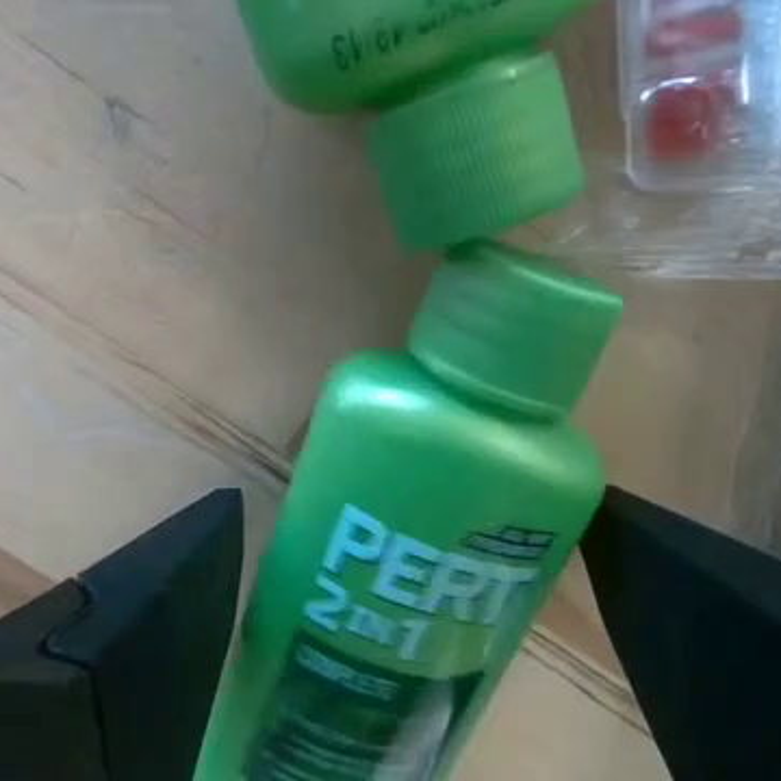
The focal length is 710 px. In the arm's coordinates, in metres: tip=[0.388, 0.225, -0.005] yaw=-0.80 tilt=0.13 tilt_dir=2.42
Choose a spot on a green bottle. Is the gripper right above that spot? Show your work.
Green bottle: at (447, 484)
Where the gripper would land: (427, 511)
Offset right in the picture: about 0.003 m
Offset up in the picture: about 0.018 m
Picture right, in the arm's axes = (cos(yaw), sin(yaw)) = (cos(-0.80), sin(-0.80)) = (0.697, -0.717)
Picture up, in the arm's axes = (-sin(yaw), cos(yaw)) = (0.717, 0.697)
Move = offset right * picture right + offset up * picture up = 0.003 * (0.697, -0.717) + 0.018 * (0.717, 0.697) = (0.015, 0.010) m
New position = tip + move = (0.388, 0.225) + (0.015, 0.010) = (0.403, 0.235) m
Length of the move = sqrt(0.015^2 + 0.010^2) = 0.018 m
Lined up (within 0.02 m)? 0.018 < 0.02, so yes
